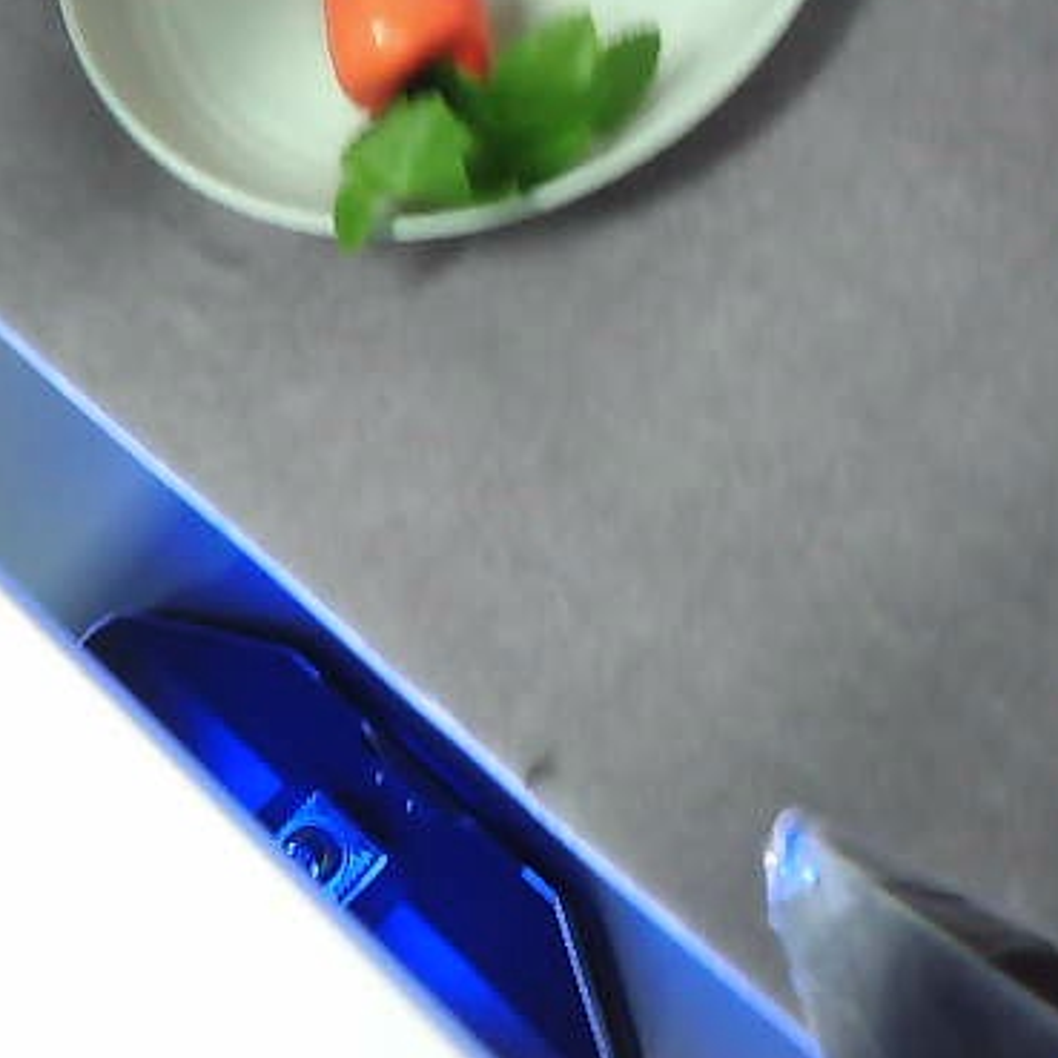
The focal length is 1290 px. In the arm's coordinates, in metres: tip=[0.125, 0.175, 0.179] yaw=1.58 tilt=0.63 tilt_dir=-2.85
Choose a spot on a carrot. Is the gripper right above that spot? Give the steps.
Carrot: pixel (399, 1)
Spot straight below the gripper: (480, 878)
Offset right in the image ≈ -0.011 m
Offset up in the image ≈ 0.195 m
Image right, in the arm's axes = (cos(yaw), sin(yaw)) = (cos(1.58), sin(1.58)) = (-0.009, 1.000)
Image up, in the arm's axes = (-sin(yaw), cos(yaw)) = (-1.000, -0.009)
Move = offset right * image right + offset up * image up = -0.011 * (-0.009, 1.000) + 0.195 * (-1.000, -0.009) = (-0.195, -0.013) m
New position = tip + move = (0.125, 0.175) + (-0.195, -0.013) = (-0.070, 0.162) m
Distance to move = sqrt((-0.195)^2 + (-0.013)^2) = 0.195 m
Lined up (within 0.02 m)? 0.195 >= 0.02, so no
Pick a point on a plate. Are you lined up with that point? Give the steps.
Plate: pixel (233, 87)
Spot straight below the gripper: (480, 878)
Offset right in the image ≈ -0.061 m
Offset up in the image ≈ 0.206 m
Image right, in the arm's axes = (cos(yaw), sin(yaw)) = (cos(1.58), sin(1.58)) = (-0.009, 1.000)
Image up, in the arm's axes = (-sin(yaw), cos(yaw)) = (-1.000, -0.009)
Move = offset right * image right + offset up * image up = -0.061 * (-0.009, 1.000) + 0.206 * (-1.000, -0.009) = (-0.205, -0.063) m
New position = tip + move = (0.125, 0.175) + (-0.205, -0.063) = (-0.080, 0.112) m
Distance to move = sqrt((-0.205)^2 + (-0.063)^2) = 0.214 m
Lined up (within 0.02 m)? 0.214 >= 0.02, so no
